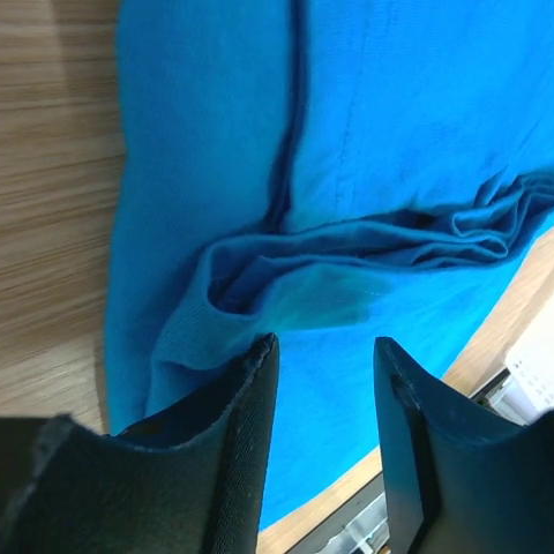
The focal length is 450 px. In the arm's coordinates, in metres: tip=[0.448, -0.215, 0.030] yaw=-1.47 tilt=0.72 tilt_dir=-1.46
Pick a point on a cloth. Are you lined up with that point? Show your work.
Cloth: at (341, 184)
Going straight down, the gripper lands at: (324, 331)
Offset right in the picture ≈ 0.010 m
Offset up in the picture ≈ 0.052 m
Picture right, in the arm's axes = (cos(yaw), sin(yaw)) = (cos(-1.47), sin(-1.47)) = (0.101, -0.995)
Picture up, in the arm's axes = (-sin(yaw), cos(yaw)) = (0.995, 0.101)
Move = offset right × picture right + offset up × picture up = 0.010 × (0.101, -0.995) + 0.052 × (0.995, 0.101) = (0.053, -0.005) m
Target = tip + move = (0.448, -0.215) + (0.053, -0.005) = (0.501, -0.220) m
Length of the move = √(0.053² + (-0.005)²) = 0.053 m
Lined up (within 0.02 m)? 0.053 ≥ 0.02, so no
